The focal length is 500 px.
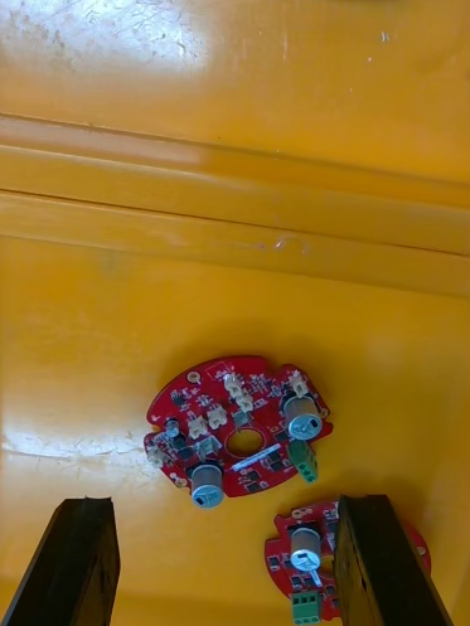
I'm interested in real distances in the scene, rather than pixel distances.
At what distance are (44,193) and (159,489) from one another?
0.605 feet

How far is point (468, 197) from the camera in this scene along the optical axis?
0.20 metres

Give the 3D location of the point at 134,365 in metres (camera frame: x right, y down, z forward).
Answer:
(-0.051, 0.026, 0.251)

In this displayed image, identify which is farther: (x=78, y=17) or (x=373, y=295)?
(x=373, y=295)

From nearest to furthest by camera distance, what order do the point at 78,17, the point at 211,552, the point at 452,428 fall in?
the point at 78,17 → the point at 452,428 → the point at 211,552

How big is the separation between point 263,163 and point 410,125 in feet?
0.23

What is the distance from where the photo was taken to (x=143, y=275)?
23.3cm

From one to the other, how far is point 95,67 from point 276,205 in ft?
0.35

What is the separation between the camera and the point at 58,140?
17.4cm

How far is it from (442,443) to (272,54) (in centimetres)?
21.5

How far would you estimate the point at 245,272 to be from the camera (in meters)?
0.23

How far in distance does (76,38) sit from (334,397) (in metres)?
0.21

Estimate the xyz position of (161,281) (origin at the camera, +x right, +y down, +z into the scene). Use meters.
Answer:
(-0.035, -0.015, 0.234)

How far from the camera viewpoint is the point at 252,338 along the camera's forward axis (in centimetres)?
24.6

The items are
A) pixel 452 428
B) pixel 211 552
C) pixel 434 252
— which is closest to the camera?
pixel 434 252

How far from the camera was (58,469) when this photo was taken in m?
0.27

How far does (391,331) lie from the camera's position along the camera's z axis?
246 mm

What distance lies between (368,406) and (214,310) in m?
0.10

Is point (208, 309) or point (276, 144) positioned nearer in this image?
point (276, 144)

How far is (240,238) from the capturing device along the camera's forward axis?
16.3cm

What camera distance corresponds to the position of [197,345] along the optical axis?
24.7 cm

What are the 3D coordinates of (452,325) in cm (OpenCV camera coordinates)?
(10.7, 0.6, 24.5)

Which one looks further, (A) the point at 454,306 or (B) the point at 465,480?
(B) the point at 465,480
